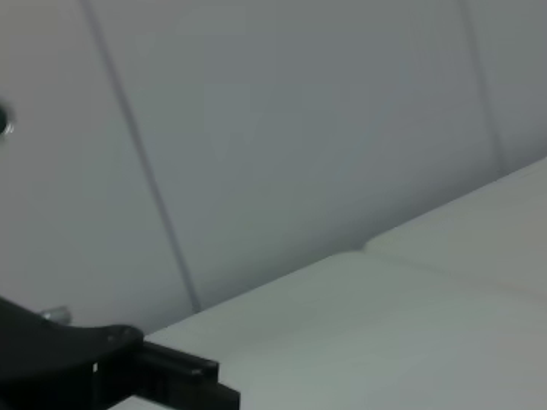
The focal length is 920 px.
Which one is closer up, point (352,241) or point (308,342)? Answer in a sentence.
Measured from the camera, the closer of point (352,241) and point (308,342) is point (308,342).
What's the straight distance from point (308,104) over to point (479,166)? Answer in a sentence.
The distance from point (308,104) to point (479,166) is 22.2 centimetres.
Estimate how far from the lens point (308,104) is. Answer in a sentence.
The distance from the camera to point (308,104) is 97.7 centimetres.
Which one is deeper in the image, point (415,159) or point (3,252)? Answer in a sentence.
Between point (415,159) and point (3,252), the one that lies farther from the camera is point (415,159).
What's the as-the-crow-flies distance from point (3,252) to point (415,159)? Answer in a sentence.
From point (3,252) to point (415,159) it is 45.4 centimetres.
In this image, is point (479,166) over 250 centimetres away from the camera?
No
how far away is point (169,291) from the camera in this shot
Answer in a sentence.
The range from the camera to point (169,291) is 94.5 centimetres.
